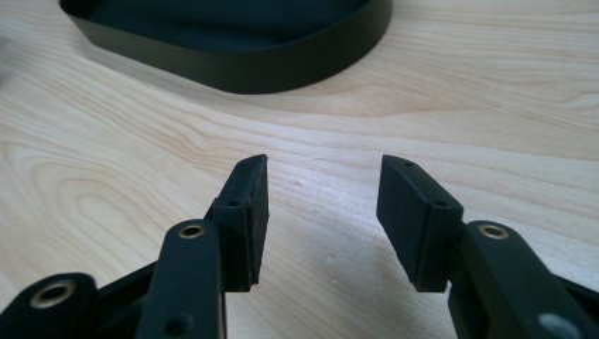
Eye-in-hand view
* **proximity winner pixel column 298, row 290 vs pixel column 287, row 141:** pixel column 298, row 290
* **est. distance pixel column 288, row 245 to pixel column 170, row 164 (mm):** 83
* **front-most of pixel column 332, row 221, pixel column 170, row 164:** pixel column 332, row 221
* **pixel column 538, row 177 distance to camera (mm):** 121
